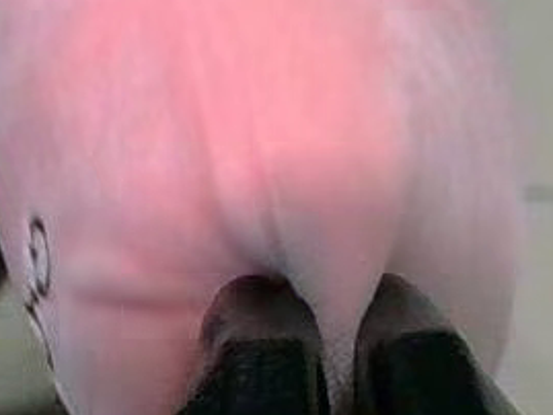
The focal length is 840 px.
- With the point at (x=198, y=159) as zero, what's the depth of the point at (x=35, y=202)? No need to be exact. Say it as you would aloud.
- one inch
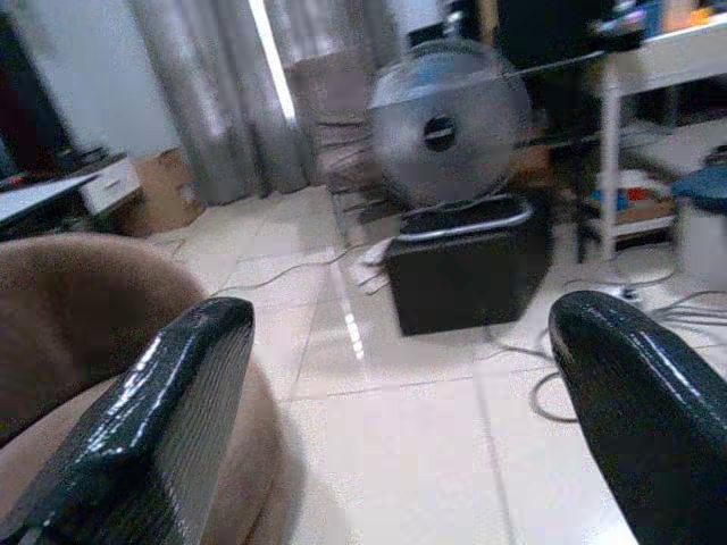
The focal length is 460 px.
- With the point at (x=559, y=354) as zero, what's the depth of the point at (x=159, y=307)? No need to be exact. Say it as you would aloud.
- thirty-four inches
